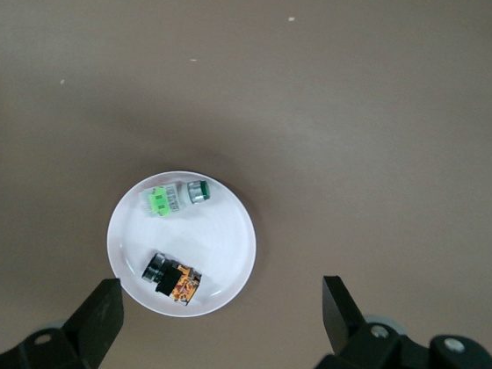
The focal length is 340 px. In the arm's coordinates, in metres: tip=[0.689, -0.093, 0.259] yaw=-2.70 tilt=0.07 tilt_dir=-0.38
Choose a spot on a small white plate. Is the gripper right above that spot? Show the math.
Small white plate: pixel (226, 228)
Where the gripper would land: (244, 193)
Gap right in the image: about -0.023 m
Gap up in the image: about -0.044 m
Image right, in the arm's axes = (cos(yaw), sin(yaw)) = (cos(-2.70), sin(-2.70)) = (-0.904, -0.427)
Image up, in the arm's axes = (-sin(yaw), cos(yaw)) = (0.427, -0.904)
Move = gap right * image right + gap up * image up = -0.023 * (-0.904, -0.427) + (-0.044) * (0.427, -0.904) = (0.002, 0.050) m
Target = tip + move = (0.689, -0.093) + (0.002, 0.050) = (0.691, -0.043) m
Length of the move = sqrt(0.002^2 + 0.050^2) = 0.050 m
Lined up (within 0.02 m)? 0.050 >= 0.02, so no
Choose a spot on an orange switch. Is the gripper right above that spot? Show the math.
Orange switch: pixel (173, 277)
Where the gripper would land: (244, 193)
Gap right in the image: about -0.086 m
Gap up in the image: about -0.098 m
Image right, in the arm's axes = (cos(yaw), sin(yaw)) = (cos(-2.70), sin(-2.70)) = (-0.904, -0.427)
Image up, in the arm's axes = (-sin(yaw), cos(yaw)) = (0.427, -0.904)
Move = gap right * image right + gap up * image up = -0.086 * (-0.904, -0.427) + (-0.098) * (0.427, -0.904) = (0.036, 0.125) m
Target = tip + move = (0.689, -0.093) + (0.036, 0.125) = (0.725, 0.032) m
Length of the move = sqrt(0.036^2 + 0.125^2) = 0.130 m
Lined up (within 0.02 m)? 0.130 >= 0.02, so no
